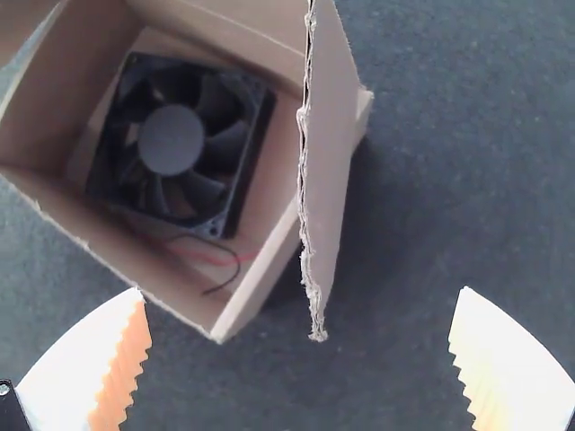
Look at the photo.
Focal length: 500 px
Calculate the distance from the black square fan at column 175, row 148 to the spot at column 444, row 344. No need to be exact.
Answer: roughly 20 cm
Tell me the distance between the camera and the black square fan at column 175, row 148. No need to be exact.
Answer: The black square fan at column 175, row 148 sits about 27 cm away.
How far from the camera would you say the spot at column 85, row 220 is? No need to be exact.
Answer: 25 cm.
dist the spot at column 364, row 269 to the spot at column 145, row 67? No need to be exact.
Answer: Estimated: 18 cm.
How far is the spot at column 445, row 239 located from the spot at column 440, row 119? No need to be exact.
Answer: Just about 7 cm.
